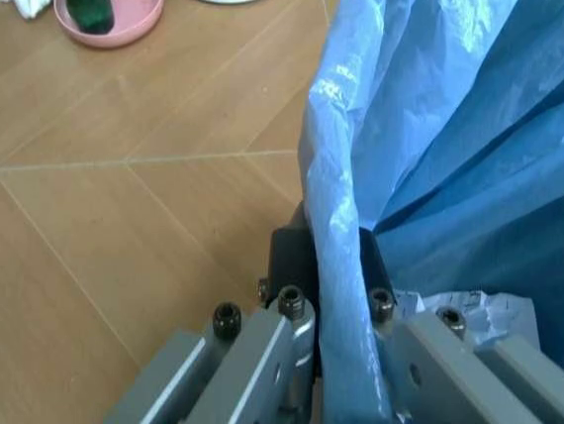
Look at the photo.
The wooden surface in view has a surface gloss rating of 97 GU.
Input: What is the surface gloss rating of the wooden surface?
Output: 97 GU
Input: Distance of the point at (313, 17) from the lens (centimeters)? Number only.
Output: 73
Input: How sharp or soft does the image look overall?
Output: The image looks somewhat soft and low in resolution.
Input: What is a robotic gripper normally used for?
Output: It is normally used for grasping and holding objects.
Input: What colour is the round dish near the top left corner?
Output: The round dish is pink.
